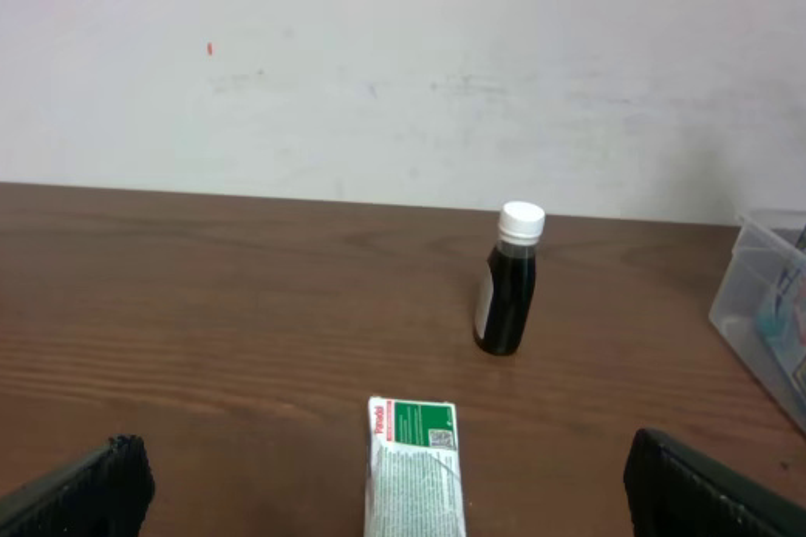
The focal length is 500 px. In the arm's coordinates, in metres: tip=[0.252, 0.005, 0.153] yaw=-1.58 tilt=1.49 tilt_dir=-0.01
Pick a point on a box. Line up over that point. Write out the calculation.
Box: at (769, 260)
Where the gripper would land: below the image
Error right in the image ≈ 0.306 m
Error up in the image ≈ 0.272 m
Image right, in the arm's axes = (cos(yaw), sin(yaw)) = (cos(-1.58), sin(-1.58)) = (-0.009, -1.000)
Image up, in the arm's axes = (-sin(yaw), cos(yaw)) = (1.000, -0.009)
Move = error right × image right + error up × image up = 0.306 × (-0.009, -1.000) + 0.272 × (1.000, -0.009) = (0.269, -0.308) m
Goal = tip + move = (0.252, 0.005) + (0.269, -0.308) = (0.521, -0.303) m
Length of the move = √(0.269² + (-0.308)²) = 0.409 m
Lined up to begin with (within 0.02 m)? 0.409 ≥ 0.02, so no
